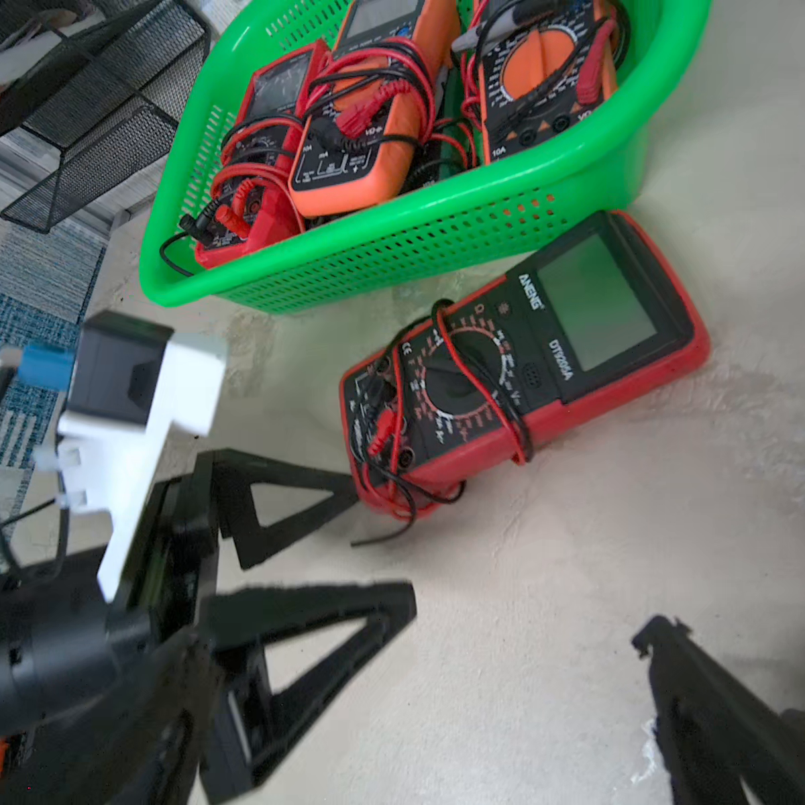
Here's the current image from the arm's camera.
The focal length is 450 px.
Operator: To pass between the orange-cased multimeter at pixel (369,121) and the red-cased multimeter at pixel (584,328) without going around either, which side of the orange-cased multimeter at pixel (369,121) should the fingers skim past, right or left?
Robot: right
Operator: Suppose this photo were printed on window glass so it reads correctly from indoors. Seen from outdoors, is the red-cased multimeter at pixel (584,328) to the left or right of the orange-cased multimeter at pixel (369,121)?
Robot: left
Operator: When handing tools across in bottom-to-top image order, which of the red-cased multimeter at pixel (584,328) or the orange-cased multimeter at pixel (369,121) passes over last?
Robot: the orange-cased multimeter
